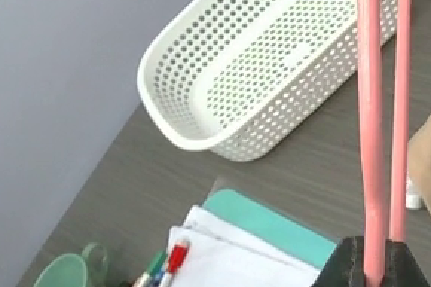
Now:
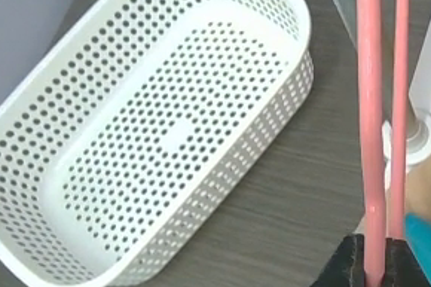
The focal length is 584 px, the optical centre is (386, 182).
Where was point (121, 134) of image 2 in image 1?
[255, 54]
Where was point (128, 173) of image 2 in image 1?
[256, 82]
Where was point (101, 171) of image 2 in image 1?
[237, 81]
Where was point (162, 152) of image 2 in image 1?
[284, 67]
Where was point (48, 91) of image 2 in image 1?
[207, 13]
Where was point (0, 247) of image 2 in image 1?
[156, 114]
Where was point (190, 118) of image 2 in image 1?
[309, 42]
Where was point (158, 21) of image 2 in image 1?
out of view
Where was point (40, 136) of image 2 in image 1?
[197, 49]
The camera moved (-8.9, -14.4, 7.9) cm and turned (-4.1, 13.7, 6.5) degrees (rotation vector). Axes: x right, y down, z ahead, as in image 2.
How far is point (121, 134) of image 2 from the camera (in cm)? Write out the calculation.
In image 1: (255, 54)
Lens distortion: small
Without the rotation = (255, 54) rotated by (4.1, -13.7, -6.5) degrees = (74, 21)
Shift in y = 21 - 134 = -113 px
Pixels from centre = 21 - 182 = -161 px
Depth = (focal length · move down - pixels from centre · move ahead) / shift = (584 · (-14.4) - (-161) · 7.9) / (-113) = (-8409.6 - (-1271.9)) / (-113) = -7137.7 / (-113) = 63.2 cm
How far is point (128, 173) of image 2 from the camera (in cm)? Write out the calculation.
In image 1: (256, 82)
Lens distortion: small
Without the rotation = (256, 82) rotated by (4.1, -13.7, -6.5) degrees = (80, 53)
Shift in y = 53 - 173 = -120 px
Pixels from centre = 53 - 182 = -129 px
Depth = (focal length · move down - pixels from centre · move ahead) / shift = (584 · (-14.4) - (-129) · 7.9) / (-120) = (-8409.6 - (-1019.1)) / (-120) = -7390.5 / (-120) = 61.6 cm
